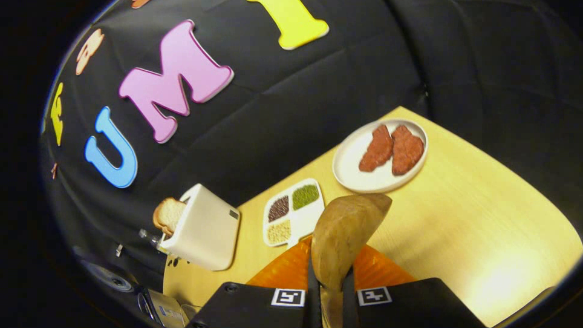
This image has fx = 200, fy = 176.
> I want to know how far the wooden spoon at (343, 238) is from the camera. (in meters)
Around 0.096m.
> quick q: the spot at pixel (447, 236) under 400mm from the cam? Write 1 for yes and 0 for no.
1
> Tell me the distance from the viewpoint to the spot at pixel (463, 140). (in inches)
It's about 10.0in away.
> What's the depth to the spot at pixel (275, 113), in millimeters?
Estimated at 572mm.
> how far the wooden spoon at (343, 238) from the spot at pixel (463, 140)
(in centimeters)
About 34.3cm, straight-line.
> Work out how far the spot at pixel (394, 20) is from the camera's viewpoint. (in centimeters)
Roughly 44.3cm.
